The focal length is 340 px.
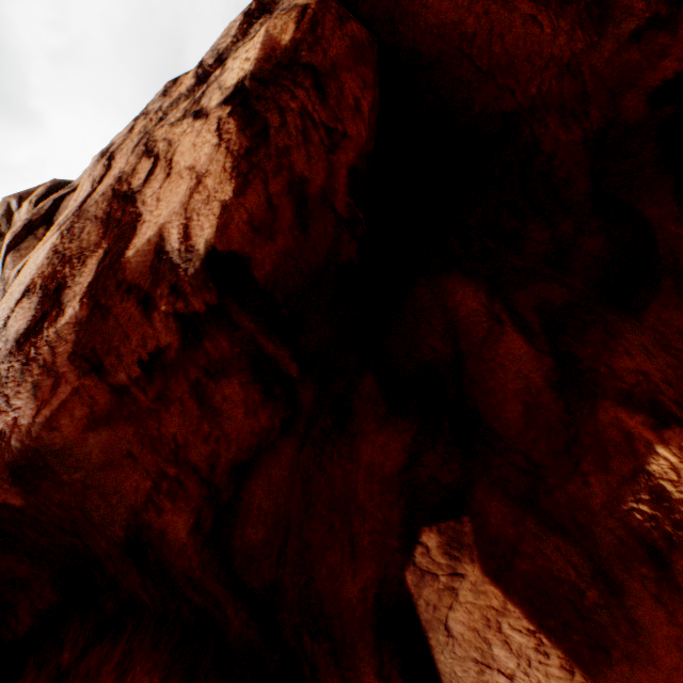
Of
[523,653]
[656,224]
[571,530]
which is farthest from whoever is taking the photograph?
[656,224]

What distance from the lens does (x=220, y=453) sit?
311 cm

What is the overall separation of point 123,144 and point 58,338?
370 cm

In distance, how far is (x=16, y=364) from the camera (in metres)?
3.07

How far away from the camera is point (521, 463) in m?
2.55

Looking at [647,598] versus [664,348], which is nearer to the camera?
[647,598]

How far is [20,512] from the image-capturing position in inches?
116

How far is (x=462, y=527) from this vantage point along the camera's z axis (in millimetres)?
2238

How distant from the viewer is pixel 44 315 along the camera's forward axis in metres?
3.24

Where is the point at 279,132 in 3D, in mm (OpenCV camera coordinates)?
(-597, -1994, 3264)

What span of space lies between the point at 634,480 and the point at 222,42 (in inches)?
288

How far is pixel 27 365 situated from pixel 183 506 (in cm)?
186

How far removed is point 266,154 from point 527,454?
133 inches

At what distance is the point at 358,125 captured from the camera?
3619mm

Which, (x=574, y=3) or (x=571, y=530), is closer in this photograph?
(x=571, y=530)

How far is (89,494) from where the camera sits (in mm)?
2988

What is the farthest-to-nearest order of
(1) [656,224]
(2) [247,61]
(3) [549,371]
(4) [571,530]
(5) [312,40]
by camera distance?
(2) [247,61]
(5) [312,40]
(1) [656,224]
(3) [549,371]
(4) [571,530]

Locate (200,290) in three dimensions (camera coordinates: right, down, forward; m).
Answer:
(-1.22, -0.44, 2.94)

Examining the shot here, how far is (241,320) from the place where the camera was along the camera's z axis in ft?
10.1

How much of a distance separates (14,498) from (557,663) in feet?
13.5

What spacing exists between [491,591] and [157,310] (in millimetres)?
3157

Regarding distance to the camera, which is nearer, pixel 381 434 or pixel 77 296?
pixel 381 434

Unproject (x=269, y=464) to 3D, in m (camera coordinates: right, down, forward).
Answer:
(-0.68, 1.16, 3.22)
